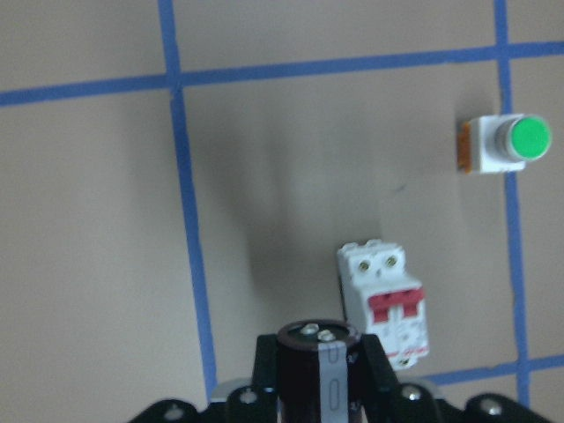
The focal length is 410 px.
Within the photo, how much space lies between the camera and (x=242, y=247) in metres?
0.281

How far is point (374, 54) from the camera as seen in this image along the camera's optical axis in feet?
0.924

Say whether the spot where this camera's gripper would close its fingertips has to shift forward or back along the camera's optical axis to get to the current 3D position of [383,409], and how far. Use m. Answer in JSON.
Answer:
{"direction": "back", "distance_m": 0.044}

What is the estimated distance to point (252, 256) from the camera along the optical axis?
282 millimetres

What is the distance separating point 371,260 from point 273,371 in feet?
0.478

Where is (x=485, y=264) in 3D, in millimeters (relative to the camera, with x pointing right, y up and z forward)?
(146, -40, 298)

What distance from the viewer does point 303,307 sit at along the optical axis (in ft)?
0.943

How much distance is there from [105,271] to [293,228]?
13.1 cm

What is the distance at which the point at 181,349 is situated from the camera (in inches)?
11.12

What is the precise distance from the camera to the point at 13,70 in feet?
0.857

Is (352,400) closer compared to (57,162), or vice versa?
(352,400)

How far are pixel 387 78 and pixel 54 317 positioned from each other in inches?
11.00

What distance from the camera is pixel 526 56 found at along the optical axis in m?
0.291

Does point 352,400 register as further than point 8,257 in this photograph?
No

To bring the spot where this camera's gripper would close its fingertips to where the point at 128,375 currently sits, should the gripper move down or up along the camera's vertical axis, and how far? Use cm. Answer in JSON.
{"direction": "down", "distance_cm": 5.5}

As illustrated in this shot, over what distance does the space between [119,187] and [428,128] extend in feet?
0.711

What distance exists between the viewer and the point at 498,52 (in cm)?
28.9

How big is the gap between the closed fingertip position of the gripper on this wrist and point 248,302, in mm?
129

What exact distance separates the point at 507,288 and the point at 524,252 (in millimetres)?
30

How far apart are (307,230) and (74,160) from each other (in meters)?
0.162

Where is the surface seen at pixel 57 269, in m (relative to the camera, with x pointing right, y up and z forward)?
(-0.152, -0.039, 0.272)

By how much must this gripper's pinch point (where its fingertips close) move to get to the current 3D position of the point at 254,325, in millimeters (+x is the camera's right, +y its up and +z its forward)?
(-34, -22, 125)

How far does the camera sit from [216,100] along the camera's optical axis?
274 millimetres

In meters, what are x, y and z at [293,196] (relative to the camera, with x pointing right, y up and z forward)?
(0.005, 0.010, 0.282)
